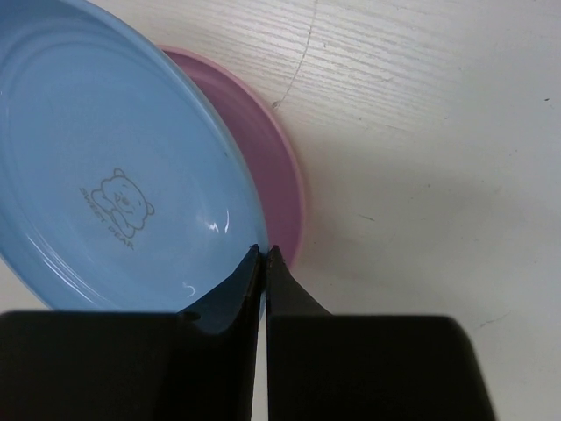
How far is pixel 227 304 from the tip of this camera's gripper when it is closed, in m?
0.066

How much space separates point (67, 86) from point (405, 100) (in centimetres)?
18.1

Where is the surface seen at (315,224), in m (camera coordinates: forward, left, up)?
(0.239, -0.024, -0.006)

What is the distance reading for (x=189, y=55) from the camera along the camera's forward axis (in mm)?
204

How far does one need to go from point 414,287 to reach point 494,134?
0.361 ft

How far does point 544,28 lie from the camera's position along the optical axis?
0.186 m

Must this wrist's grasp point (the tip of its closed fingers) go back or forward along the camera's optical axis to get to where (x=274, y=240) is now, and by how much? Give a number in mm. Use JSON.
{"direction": "forward", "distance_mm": 85}

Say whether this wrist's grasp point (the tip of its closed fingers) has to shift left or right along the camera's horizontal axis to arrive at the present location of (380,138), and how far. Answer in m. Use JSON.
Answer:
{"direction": "right", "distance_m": 0.069}

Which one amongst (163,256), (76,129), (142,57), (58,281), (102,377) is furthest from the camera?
(58,281)

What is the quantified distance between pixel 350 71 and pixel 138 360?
8.34 inches

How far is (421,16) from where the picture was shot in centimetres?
19.4

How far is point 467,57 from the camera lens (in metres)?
0.196

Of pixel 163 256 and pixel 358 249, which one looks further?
pixel 358 249

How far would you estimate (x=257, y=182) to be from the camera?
0.749 ft

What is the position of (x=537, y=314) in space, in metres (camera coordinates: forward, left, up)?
(0.228, -0.173, -0.066)

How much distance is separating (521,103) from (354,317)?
0.224 meters

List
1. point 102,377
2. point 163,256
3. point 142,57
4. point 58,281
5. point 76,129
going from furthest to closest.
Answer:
point 58,281 → point 163,256 → point 76,129 → point 142,57 → point 102,377

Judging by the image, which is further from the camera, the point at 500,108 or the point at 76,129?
the point at 500,108

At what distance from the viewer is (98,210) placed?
18.8 centimetres

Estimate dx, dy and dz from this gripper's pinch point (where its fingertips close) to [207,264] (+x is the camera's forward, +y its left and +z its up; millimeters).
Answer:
(30, 32, -9)

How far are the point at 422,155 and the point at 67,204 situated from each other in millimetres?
214

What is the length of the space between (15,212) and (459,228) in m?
0.274

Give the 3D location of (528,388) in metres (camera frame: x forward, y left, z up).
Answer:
(0.243, -0.177, -0.124)

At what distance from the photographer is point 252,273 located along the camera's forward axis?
10.9 centimetres

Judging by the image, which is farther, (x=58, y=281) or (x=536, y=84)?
(x=58, y=281)

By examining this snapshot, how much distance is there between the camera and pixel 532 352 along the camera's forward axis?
0.236 metres

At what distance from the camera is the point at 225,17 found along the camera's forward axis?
8.38 inches
